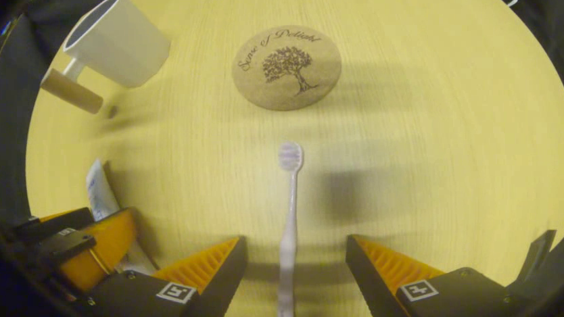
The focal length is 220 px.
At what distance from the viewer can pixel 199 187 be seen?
17.1 cm

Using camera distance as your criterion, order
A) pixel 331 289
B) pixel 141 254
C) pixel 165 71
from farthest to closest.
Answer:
1. pixel 165 71
2. pixel 141 254
3. pixel 331 289

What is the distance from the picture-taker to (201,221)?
6.56 inches

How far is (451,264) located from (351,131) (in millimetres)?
169

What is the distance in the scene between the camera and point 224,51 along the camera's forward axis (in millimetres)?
187

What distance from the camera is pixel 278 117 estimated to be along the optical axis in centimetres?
16.8

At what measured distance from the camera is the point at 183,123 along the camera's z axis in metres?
0.182

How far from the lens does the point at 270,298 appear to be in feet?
0.493

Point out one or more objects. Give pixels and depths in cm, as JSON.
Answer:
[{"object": "toothbrush", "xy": [289, 226], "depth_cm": 15.5}, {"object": "coaster", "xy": [286, 67], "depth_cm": 17.0}]

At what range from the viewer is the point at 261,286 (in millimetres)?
153

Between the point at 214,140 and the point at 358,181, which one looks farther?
the point at 214,140

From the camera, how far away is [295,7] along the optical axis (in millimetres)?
185

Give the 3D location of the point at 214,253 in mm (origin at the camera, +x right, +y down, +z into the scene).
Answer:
(-46, 73, 129)

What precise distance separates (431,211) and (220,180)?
17.3 centimetres

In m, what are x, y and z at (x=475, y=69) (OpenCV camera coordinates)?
(0.203, -0.103, 0.141)

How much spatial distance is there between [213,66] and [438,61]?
22.4 cm

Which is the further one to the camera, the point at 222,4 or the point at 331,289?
the point at 222,4

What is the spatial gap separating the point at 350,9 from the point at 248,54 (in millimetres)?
129
